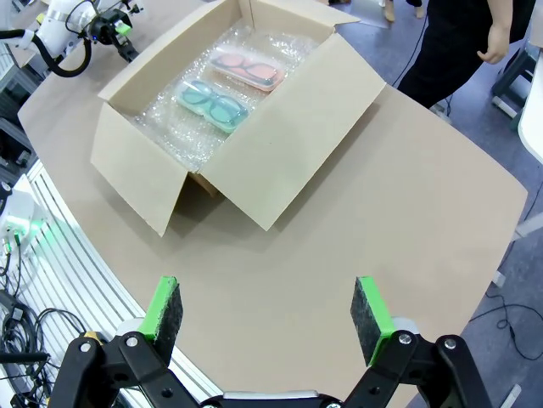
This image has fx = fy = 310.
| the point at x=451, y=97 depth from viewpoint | 1476 millimeters |
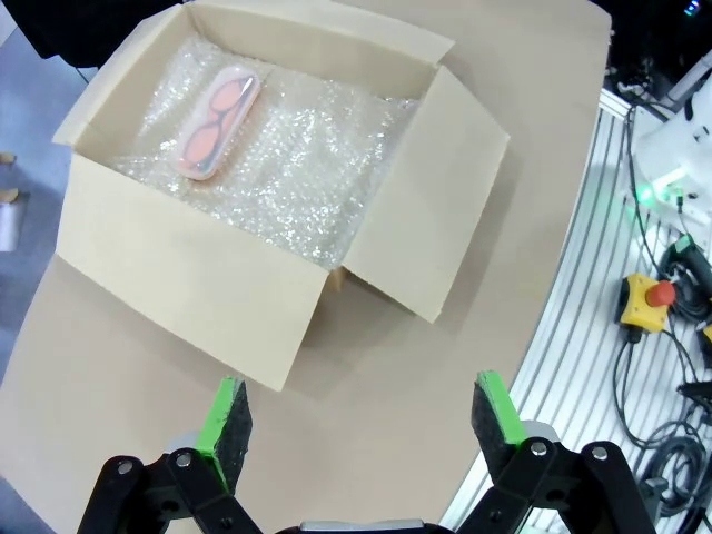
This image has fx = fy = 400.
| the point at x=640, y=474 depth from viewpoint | 504 millimeters |
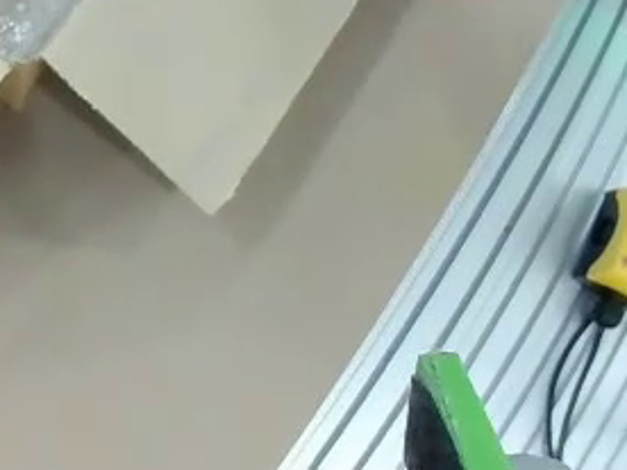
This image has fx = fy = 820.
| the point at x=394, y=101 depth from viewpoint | 446 millimeters |
